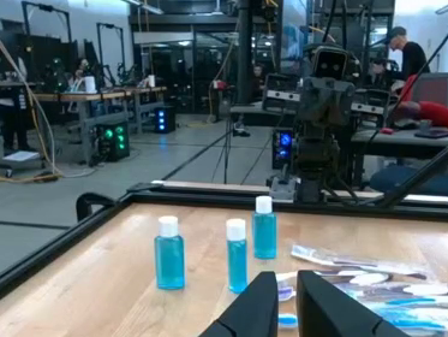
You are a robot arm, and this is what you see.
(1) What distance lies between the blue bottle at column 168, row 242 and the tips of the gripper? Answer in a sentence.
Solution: The blue bottle at column 168, row 242 is 36.9 cm away.
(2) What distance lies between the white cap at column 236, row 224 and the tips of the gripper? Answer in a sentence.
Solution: The white cap at column 236, row 224 is 34.5 cm away.
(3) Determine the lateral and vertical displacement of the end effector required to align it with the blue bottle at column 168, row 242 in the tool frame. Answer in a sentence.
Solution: Move 10.6 cm to the left and 13.3 cm down.
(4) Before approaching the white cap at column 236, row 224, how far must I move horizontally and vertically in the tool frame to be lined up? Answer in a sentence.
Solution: To line the gripper up with the white cap at column 236, row 224 in its own frame, it should move 2.5 cm to the left and 10.9 cm down.
